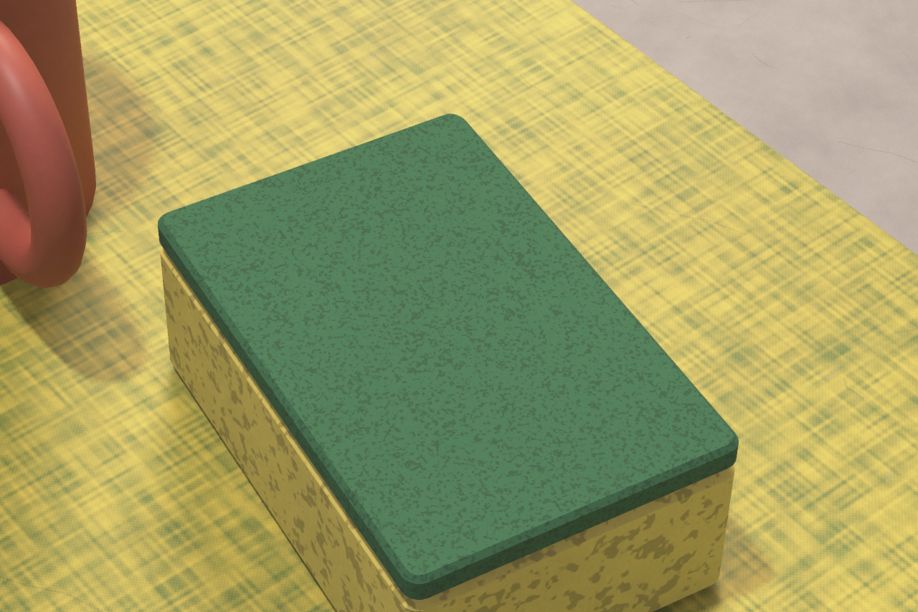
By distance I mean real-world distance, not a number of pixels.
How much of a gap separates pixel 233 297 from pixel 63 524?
53 millimetres

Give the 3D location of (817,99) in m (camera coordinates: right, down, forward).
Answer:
(0.217, -0.126, 1.498)

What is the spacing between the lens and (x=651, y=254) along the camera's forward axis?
19.71 inches

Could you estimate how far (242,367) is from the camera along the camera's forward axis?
17.07 inches

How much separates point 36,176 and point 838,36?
1.161 m

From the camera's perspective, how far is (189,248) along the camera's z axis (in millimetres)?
444

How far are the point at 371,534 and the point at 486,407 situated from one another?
3.3cm

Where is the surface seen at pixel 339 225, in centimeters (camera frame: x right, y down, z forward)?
(-2.2, -1.5, 44.9)

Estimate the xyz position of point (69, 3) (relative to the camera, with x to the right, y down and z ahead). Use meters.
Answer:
(-0.075, -0.058, 0.473)

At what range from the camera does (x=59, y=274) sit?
0.450 metres

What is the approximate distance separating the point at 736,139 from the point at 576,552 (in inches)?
5.76

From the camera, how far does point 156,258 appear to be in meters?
0.497

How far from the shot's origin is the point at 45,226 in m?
0.438

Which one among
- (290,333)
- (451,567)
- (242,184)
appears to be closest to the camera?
(451,567)

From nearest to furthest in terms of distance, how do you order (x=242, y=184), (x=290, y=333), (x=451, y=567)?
(x=451, y=567) → (x=290, y=333) → (x=242, y=184)

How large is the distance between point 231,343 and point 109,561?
0.046m

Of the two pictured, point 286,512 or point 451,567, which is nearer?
point 451,567

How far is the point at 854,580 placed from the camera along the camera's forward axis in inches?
17.37

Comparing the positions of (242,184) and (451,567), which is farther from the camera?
(242,184)

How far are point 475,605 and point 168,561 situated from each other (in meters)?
0.067

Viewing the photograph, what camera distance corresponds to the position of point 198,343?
45.2 centimetres

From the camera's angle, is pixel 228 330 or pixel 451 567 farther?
pixel 228 330

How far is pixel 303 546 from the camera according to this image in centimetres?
43.7
